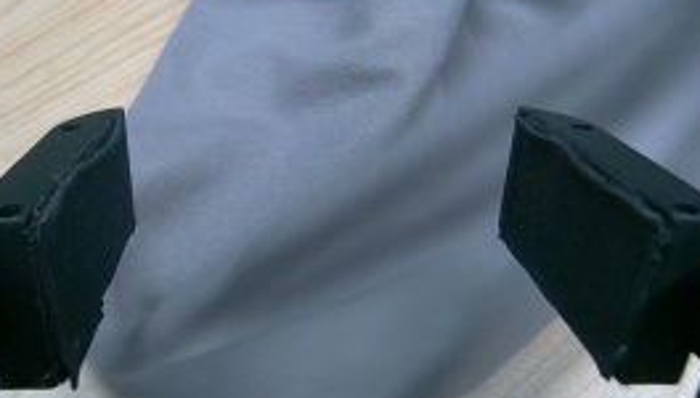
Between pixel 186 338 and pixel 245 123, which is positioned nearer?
pixel 186 338

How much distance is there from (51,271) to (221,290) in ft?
0.182

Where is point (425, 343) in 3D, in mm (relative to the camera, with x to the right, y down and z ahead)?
(16, 31, 130)

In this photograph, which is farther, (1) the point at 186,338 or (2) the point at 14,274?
(1) the point at 186,338

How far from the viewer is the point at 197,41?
0.612ft

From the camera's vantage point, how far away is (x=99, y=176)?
0.086 metres

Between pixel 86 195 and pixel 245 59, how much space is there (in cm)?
10.7

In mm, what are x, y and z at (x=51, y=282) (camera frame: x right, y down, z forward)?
(-38, 11, 70)

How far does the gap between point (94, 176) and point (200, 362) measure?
0.168ft

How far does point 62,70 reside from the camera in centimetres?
17.8

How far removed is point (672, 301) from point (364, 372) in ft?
0.209

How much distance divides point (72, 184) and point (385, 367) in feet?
0.250

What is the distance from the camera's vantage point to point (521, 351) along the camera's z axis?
0.146 m

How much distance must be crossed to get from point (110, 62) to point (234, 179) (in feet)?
0.236

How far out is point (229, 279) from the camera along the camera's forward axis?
0.124 metres

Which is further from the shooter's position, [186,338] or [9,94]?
[9,94]

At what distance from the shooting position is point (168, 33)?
191 mm

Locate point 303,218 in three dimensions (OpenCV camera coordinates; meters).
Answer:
(-0.011, 0.005, 0.134)

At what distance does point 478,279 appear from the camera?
14.1 centimetres

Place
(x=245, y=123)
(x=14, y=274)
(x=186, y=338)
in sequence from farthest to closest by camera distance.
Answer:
(x=245, y=123)
(x=186, y=338)
(x=14, y=274)

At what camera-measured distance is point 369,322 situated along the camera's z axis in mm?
132

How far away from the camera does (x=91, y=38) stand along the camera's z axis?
18.6cm

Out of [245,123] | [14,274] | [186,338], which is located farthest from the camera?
[245,123]
